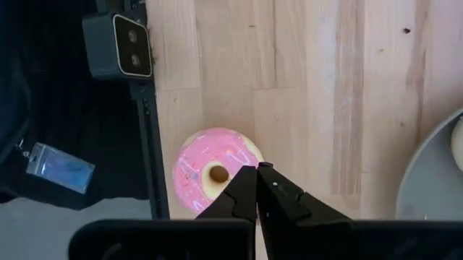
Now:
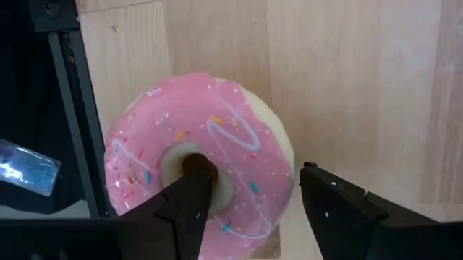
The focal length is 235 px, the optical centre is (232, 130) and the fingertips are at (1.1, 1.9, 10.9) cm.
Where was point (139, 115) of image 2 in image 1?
[193, 147]
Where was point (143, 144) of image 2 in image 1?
[195, 160]
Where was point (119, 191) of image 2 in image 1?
[180, 183]
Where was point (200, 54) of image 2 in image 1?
[220, 114]
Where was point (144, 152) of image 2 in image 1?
[195, 164]
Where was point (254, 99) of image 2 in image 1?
[247, 141]
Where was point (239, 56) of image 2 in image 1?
[239, 117]
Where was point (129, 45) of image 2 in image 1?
[182, 108]
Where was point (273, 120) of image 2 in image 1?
[256, 151]
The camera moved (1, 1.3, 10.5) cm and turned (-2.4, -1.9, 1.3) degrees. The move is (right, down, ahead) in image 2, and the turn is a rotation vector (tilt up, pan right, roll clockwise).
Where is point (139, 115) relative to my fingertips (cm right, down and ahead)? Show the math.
Same point in image 1: (193, 147)
Lens distortion: small
With the camera's turn undone = (193, 147) rotated by (2.4, 1.9, -1.3) degrees = (201, 138)
Parallax in x = 201 - 139 = 62 px
Pixels from centre = 201 - 232 = -31 px
Depth = (focal length · move right - pixels from centre · move ahead) / parallax = (235 · 1 - (-31) · 10.5) / 62 = (235 - (-325.5)) / 62 = 560.5 / 62 = 9.0 cm
Right of the camera = (x - centre x) · depth / focal length = (139 - 232) · 9.0 / 235 = -3.6 cm
Down from the camera = (y - centre y) · depth / focal length = (115 - 130) · 9.0 / 235 = -0.6 cm
Offset = (right, down, depth) - fingertips = (-3.6, -0.6, 9.0) - (1.1, 1.9, 10.9) = (-4.7, -2.5, -1.9) cm
Is that point where the fingertips would close? no
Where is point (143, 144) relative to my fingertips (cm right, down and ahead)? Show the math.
Same point in image 1: (195, 160)
Lens distortion: small
With the camera's turn undone = (195, 160) rotated by (2.4, 1.9, -1.3) degrees = (204, 151)
Parallax in x = 204 - 143 = 61 px
Pixels from centre = 204 - 232 = -28 px
Depth = (focal length · move right - pixels from centre · move ahead) / parallax = (235 · 1 - (-28) · 10.5) / 61 = (235 - (-294)) / 61 = 529 / 61 = 8.7 cm
Right of the camera = (x - centre x) · depth / focal length = (143 - 232) · 8.7 / 235 = -3.3 cm
Down from the camera = (y - centre y) · depth / focal length = (144 - 130) · 8.7 / 235 = 0.5 cm
Offset = (right, down, depth) - fingertips = (-3.3, 0.5, 8.7) - (1.1, 1.9, 10.9) = (-4.4, -1.4, -2.2) cm
Is that point where the fingertips would close? no
